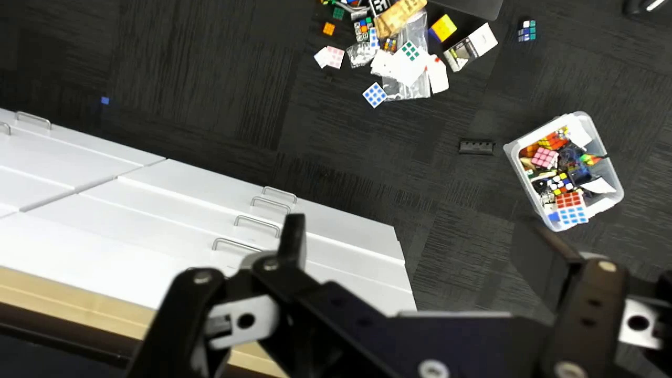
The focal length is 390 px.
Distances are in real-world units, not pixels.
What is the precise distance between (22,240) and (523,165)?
4.440 feet

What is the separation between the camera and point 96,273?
23.97 inches

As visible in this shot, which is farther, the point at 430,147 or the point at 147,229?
the point at 430,147

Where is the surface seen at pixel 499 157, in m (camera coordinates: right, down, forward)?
(0.573, -0.118, 1.378)

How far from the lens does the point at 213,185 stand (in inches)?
47.11

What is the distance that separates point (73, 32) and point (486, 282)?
174.6 centimetres

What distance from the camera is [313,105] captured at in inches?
53.53

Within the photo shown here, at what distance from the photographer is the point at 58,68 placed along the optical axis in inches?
53.67

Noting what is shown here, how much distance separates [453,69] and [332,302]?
1324 millimetres

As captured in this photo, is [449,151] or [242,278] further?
[449,151]

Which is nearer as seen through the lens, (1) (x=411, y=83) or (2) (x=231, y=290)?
(2) (x=231, y=290)

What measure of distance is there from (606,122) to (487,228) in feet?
1.761

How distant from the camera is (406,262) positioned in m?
1.492

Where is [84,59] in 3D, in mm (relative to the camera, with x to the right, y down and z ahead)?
(-888, -458, 1350)

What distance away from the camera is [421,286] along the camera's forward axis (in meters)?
1.514

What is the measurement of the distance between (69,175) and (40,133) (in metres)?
0.364

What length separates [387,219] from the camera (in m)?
1.456

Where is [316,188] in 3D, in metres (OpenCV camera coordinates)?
(-0.081, -0.007, 1.438)

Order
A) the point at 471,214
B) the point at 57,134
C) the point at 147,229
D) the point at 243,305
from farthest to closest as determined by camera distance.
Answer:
the point at 471,214 → the point at 57,134 → the point at 147,229 → the point at 243,305

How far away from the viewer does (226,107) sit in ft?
4.510

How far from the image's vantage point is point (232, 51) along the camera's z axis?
4.339ft

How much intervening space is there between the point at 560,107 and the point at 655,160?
15.61 inches

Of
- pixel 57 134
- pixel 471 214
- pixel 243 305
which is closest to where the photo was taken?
pixel 243 305
